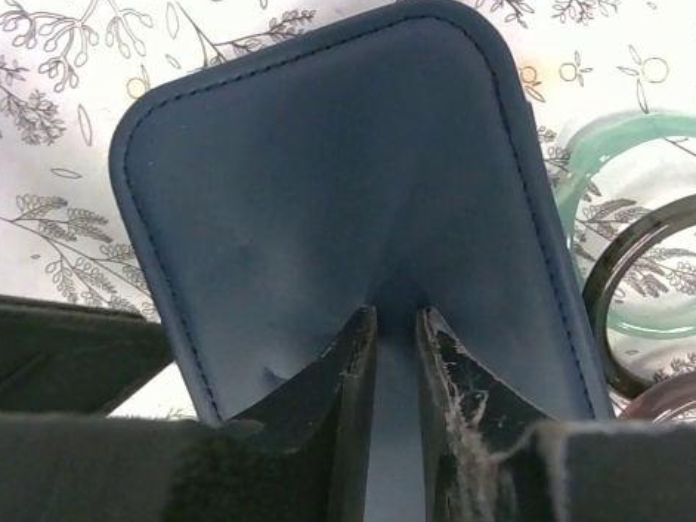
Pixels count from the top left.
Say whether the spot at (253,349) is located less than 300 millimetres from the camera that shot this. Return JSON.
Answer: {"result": true}
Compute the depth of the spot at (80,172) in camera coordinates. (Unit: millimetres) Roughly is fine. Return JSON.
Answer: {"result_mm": 210}
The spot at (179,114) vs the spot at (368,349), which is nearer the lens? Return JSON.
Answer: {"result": "spot at (368,349)"}
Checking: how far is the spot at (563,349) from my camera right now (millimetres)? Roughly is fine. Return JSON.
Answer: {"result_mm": 144}
